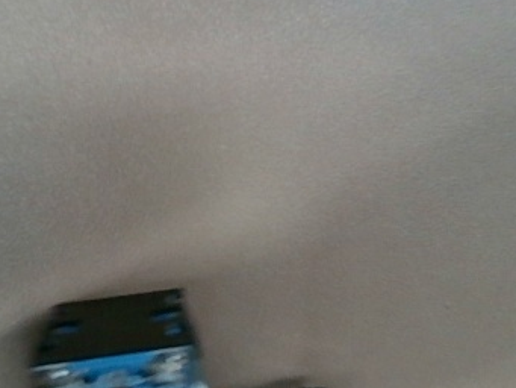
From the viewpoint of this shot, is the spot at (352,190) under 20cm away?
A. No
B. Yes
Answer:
B. Yes
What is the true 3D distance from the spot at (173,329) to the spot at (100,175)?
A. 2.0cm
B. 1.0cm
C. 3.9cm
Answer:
C. 3.9cm
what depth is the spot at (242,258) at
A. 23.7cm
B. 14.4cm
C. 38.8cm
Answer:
B. 14.4cm
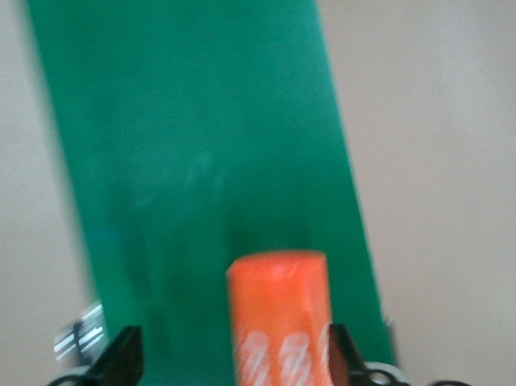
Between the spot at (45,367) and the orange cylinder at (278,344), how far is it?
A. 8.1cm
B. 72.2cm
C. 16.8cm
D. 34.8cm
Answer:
C. 16.8cm
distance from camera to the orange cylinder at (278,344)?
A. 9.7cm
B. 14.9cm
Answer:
B. 14.9cm
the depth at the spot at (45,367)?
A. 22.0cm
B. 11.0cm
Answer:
A. 22.0cm
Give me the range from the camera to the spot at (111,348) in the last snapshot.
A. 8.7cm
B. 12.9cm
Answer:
B. 12.9cm
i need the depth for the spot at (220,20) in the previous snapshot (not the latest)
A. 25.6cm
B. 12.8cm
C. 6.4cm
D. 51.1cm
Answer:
B. 12.8cm
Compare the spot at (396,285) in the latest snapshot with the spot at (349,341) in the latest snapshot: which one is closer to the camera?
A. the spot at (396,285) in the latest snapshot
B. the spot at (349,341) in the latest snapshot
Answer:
B. the spot at (349,341) in the latest snapshot
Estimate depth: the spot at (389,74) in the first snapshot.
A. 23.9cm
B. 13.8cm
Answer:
B. 13.8cm
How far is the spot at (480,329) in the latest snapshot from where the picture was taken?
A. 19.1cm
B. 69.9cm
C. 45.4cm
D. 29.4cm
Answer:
D. 29.4cm
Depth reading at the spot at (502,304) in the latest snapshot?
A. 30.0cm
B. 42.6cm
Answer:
A. 30.0cm
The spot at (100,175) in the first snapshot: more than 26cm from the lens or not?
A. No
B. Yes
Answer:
A. No
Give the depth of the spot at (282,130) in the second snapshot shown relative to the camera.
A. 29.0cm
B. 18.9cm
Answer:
B. 18.9cm
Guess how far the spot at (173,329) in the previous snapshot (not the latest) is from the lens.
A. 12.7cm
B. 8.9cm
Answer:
A. 12.7cm
